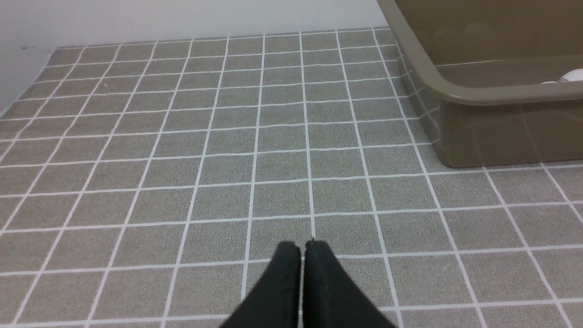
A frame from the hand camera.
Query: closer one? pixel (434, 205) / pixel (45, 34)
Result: Pixel (434, 205) is the nearer one.
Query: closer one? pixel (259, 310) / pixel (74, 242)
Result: Pixel (259, 310) is the nearer one.
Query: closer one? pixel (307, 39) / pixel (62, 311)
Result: Pixel (62, 311) is the nearer one.
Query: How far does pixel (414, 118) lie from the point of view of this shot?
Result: The camera is 397 mm from pixel (414, 118).
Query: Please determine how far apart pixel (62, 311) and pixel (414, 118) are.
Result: Roughly 327 mm in a straight line.
